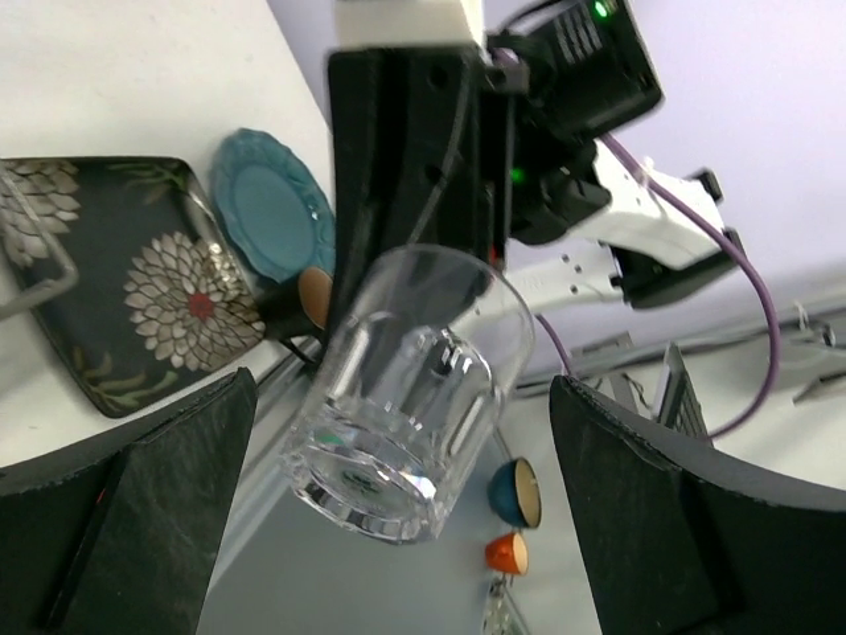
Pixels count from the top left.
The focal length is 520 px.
Question: Where is the black square flowered plate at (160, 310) left-right relative to the gripper fingers, and how far (inches)? Return JSON. Count left as positive.
Answer: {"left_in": 8.5}

Question: How far does the TCP still need to travel forward to reach the level of the black square flowered plate (inches)? Return JSON.
Answer: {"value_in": 7.9}

